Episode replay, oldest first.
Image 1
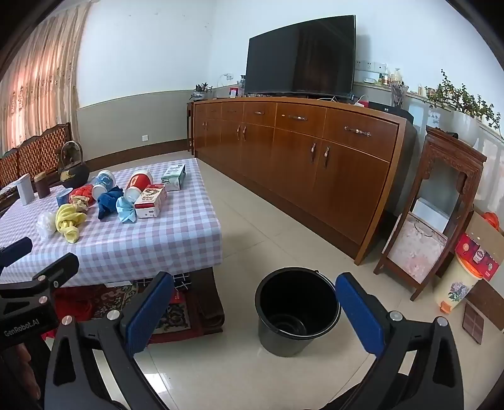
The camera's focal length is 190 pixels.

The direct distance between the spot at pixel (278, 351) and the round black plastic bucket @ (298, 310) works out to 0.178 m.
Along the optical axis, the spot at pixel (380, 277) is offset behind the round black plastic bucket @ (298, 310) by 0.195 m.
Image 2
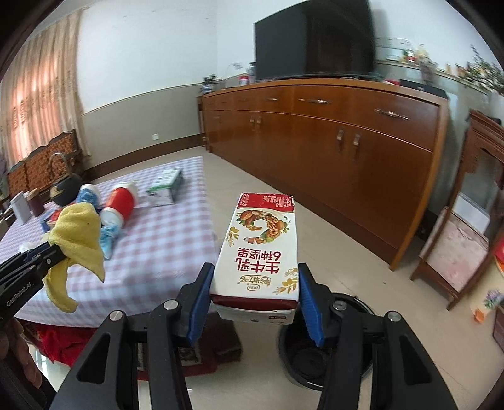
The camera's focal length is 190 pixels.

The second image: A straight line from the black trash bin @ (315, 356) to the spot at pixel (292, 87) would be 1.203 m long.
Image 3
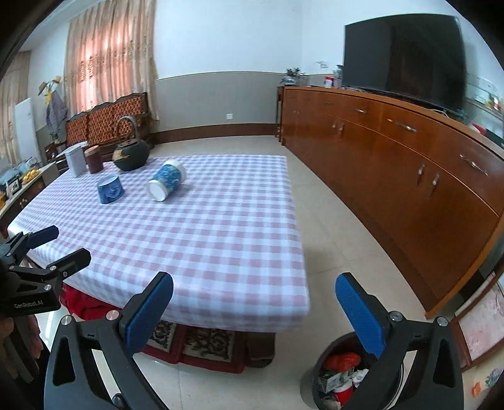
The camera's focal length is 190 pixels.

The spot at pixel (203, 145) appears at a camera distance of 2.241 m.
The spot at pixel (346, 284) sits 0.093 m from the camera.
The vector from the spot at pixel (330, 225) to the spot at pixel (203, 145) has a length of 1.865 m.
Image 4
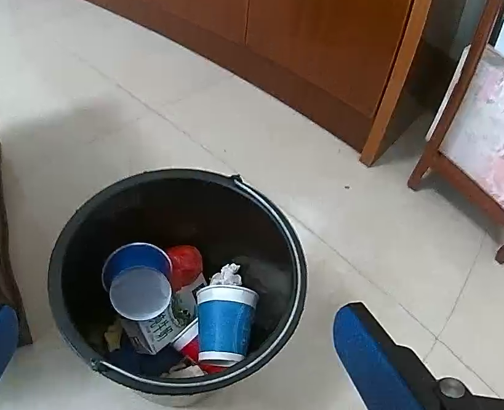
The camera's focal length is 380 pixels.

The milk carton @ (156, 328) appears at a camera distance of 0.419 m.
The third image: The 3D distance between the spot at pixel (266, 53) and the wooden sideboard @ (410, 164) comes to 2.413 m.
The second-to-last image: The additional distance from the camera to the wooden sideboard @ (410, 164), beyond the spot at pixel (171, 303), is 0.412 m.
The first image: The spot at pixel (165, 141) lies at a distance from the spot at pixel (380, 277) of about 2.996 m.
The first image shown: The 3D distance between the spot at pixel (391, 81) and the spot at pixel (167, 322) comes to 1.611 m.
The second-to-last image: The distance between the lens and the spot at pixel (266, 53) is 1.913 m.
